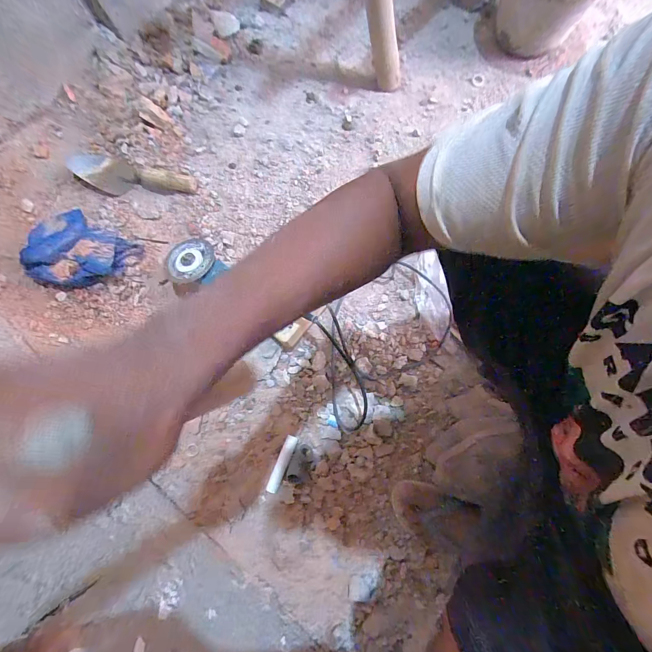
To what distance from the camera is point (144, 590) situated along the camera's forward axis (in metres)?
0.41

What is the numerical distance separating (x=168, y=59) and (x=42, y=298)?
65.9cm

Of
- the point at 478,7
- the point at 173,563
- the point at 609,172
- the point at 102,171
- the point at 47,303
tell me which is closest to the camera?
the point at 609,172

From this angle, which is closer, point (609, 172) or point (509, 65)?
point (609, 172)

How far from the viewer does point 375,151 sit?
752 mm

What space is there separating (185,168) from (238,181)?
5.52 inches

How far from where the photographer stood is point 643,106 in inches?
5.98

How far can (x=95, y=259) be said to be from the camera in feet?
2.20

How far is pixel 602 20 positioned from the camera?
768 millimetres

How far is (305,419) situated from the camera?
656 mm

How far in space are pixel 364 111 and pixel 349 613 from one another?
1035 mm

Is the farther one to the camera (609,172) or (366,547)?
(366,547)

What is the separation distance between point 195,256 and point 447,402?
58.9 cm

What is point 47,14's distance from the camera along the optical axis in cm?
71.7

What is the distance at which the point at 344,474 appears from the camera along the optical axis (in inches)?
24.72

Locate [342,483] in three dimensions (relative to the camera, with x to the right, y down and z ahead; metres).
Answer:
(0.032, 0.301, 0.624)

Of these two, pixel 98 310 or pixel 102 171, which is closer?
pixel 98 310

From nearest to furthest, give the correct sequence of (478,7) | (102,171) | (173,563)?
(173,563) < (102,171) < (478,7)

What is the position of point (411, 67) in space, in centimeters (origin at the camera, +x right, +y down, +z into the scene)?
(20.4, -61.8, 78.2)

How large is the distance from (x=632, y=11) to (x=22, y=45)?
56.50 inches

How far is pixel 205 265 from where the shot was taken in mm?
647

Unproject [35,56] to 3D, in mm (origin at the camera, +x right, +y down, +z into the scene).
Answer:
(-668, -619, 751)

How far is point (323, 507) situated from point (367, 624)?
0.20 meters
